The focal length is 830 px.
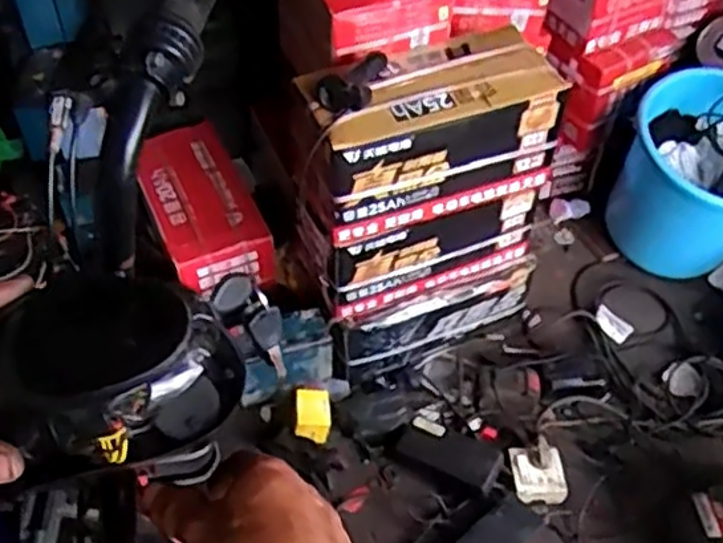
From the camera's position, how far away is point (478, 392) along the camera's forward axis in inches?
59.04

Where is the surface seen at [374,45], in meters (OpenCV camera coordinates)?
(0.020, -0.350, 1.283)

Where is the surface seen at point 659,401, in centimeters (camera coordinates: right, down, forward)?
(52.6, 23.0, 151.0)

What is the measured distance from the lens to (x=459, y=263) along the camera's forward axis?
1.463 meters

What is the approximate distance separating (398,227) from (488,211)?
0.557ft

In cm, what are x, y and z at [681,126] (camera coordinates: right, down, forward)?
(61.2, -27.8, 163.7)

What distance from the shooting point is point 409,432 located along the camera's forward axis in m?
1.439

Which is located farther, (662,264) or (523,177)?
(662,264)

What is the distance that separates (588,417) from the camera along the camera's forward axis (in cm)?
149.9

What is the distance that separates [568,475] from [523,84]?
64.7cm

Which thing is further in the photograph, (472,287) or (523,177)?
(472,287)

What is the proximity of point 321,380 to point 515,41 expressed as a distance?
2.193 feet

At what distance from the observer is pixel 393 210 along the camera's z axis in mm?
1274

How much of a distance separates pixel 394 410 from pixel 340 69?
594mm

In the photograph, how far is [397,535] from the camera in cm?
136.0

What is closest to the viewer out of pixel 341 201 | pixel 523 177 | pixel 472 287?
pixel 341 201

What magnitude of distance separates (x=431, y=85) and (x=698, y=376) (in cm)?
73.9

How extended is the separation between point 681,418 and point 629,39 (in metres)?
0.692

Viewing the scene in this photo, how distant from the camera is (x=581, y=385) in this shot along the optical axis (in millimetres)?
1514

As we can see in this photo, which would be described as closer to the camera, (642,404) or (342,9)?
(342,9)

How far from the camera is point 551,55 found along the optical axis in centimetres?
154.8

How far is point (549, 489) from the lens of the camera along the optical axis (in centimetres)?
139.1

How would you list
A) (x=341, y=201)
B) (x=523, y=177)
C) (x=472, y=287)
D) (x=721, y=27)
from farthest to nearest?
(x=721, y=27), (x=472, y=287), (x=523, y=177), (x=341, y=201)
